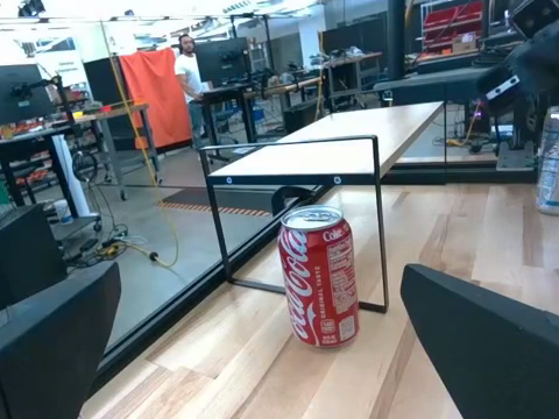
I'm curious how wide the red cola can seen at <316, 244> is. Maybe 0.060 m.
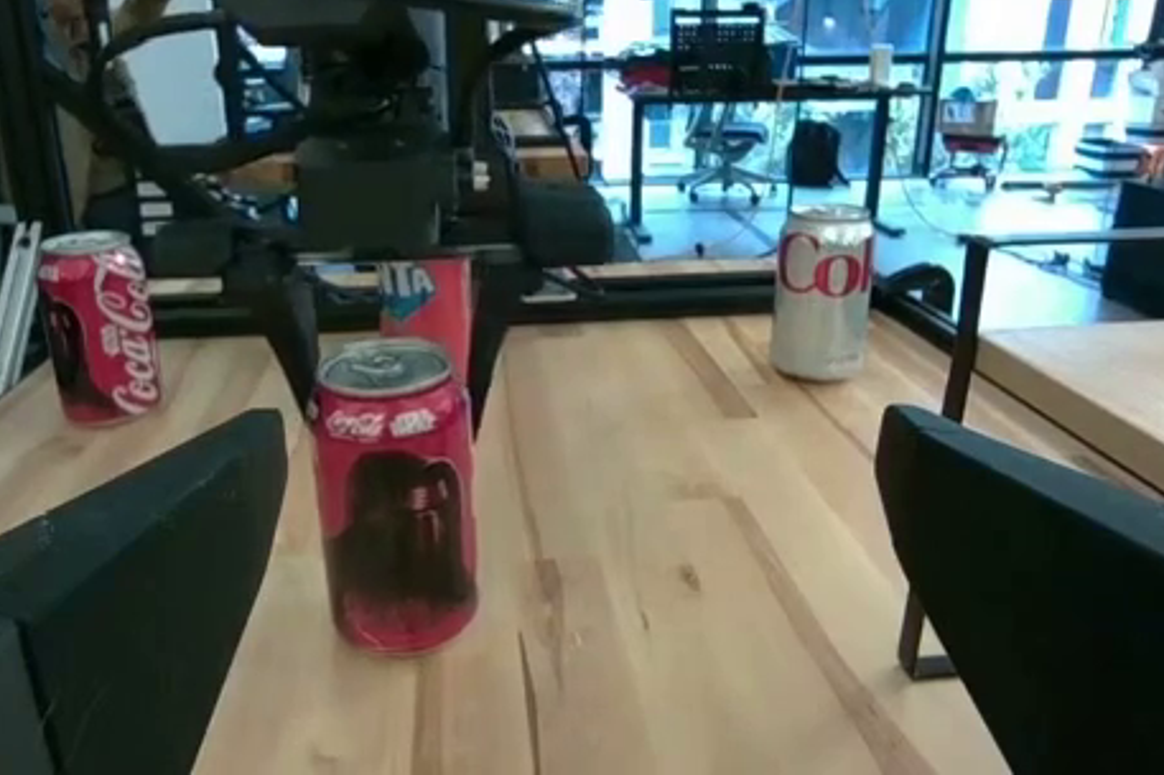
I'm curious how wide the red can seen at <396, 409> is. Maybe 0.063 m.
